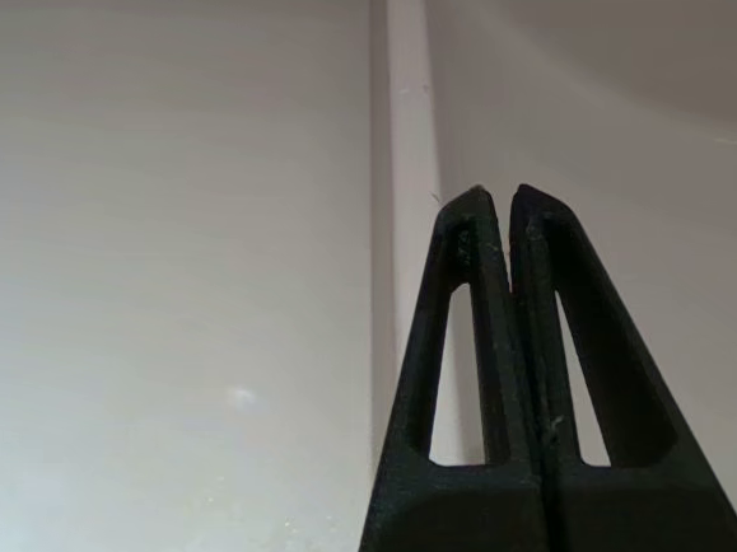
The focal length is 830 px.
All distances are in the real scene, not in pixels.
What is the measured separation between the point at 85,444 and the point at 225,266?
85mm

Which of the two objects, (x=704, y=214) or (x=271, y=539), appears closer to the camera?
(x=271, y=539)

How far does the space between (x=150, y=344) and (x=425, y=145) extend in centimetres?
12.0

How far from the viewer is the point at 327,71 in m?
0.410

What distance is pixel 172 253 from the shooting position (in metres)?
0.330

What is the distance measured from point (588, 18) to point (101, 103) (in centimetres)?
25.4

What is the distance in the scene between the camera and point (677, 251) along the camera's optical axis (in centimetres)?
41.4

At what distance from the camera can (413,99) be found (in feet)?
0.968

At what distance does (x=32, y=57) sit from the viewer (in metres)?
0.411

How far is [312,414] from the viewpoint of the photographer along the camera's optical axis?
0.283 metres

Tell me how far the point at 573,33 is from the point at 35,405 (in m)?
0.324

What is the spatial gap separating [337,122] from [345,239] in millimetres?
74

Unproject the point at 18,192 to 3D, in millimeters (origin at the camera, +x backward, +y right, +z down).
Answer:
(-350, -144, -34)

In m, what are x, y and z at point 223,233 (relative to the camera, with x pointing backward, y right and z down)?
(-0.337, -0.058, -0.017)

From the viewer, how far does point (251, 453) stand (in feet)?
0.897

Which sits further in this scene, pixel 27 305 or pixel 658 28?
pixel 658 28

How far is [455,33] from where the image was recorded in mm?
420

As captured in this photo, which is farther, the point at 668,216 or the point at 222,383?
the point at 668,216

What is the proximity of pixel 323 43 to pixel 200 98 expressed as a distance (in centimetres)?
7.3

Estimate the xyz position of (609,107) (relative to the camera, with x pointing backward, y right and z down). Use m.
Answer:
(-0.461, 0.137, -0.096)

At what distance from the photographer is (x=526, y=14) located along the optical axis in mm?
437
